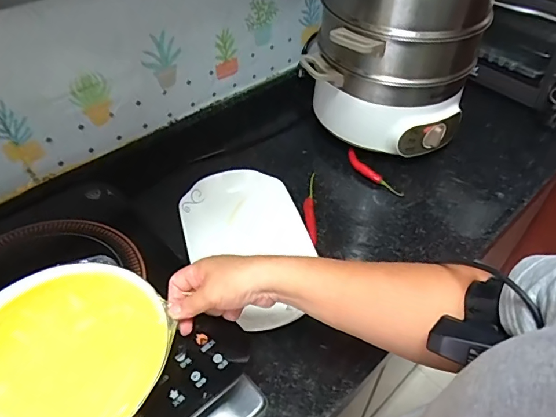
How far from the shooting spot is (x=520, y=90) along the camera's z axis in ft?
2.945

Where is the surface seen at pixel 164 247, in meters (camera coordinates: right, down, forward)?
(-0.162, 0.056, 0.642)

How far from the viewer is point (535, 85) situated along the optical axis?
87.9 centimetres

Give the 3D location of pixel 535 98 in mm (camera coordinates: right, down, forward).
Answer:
(546, -234, 882)

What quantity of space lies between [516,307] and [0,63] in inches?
25.62

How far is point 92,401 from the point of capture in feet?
1.330

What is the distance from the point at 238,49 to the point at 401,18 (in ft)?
1.091

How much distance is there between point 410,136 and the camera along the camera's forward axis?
0.745 metres

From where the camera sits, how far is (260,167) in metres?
0.803

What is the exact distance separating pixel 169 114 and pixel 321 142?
0.947 feet

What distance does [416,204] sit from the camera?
74.1cm

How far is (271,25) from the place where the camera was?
0.856m

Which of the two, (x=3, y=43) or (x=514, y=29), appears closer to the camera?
(x=3, y=43)

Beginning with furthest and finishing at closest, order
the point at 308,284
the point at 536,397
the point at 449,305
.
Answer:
the point at 308,284
the point at 449,305
the point at 536,397

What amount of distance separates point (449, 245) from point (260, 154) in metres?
0.373

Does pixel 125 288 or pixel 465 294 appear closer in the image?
pixel 465 294

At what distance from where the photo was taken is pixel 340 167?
2.673 ft

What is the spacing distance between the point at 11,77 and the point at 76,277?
0.307m

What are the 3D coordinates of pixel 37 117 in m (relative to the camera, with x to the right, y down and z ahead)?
(-0.345, -0.131, 0.658)

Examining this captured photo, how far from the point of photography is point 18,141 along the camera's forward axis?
66.0cm

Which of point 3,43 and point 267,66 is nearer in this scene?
point 3,43

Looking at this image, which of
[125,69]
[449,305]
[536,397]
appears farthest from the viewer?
[125,69]

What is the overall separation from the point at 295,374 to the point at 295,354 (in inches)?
1.02
